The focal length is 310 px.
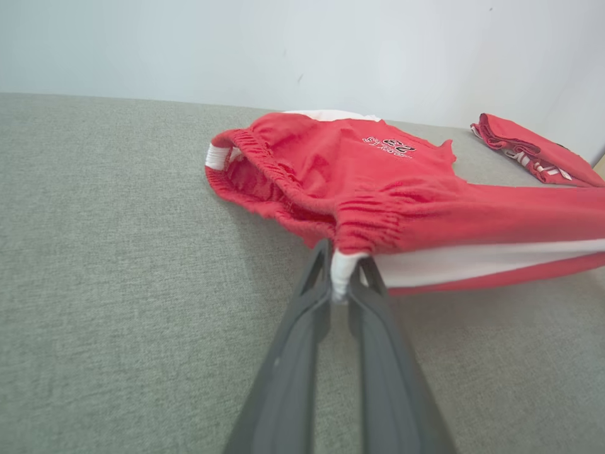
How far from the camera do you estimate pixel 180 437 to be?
0.412 feet

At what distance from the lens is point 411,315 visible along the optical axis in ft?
0.616

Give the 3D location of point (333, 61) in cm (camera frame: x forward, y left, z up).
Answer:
(57.2, -5.8, 30.9)

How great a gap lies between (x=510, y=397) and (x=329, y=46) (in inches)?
23.07

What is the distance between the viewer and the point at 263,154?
0.671 feet

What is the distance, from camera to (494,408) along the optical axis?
15.6 cm

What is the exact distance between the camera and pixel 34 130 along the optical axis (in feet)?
0.863

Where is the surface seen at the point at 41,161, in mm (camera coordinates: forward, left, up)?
(232, 187, 47)

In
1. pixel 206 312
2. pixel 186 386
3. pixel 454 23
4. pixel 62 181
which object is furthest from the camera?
pixel 454 23

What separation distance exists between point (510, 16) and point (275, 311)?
0.818 metres

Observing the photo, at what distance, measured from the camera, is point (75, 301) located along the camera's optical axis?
6.19 inches

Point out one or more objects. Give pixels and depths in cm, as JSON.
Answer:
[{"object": "folded garment", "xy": [529, 152], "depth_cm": 40.9}]

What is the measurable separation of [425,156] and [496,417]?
26.4 cm

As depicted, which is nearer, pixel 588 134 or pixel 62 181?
pixel 62 181

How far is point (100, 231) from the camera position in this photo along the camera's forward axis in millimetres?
190

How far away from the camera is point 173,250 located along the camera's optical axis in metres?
0.189

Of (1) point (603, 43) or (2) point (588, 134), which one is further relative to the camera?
(2) point (588, 134)

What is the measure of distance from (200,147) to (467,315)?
0.843ft
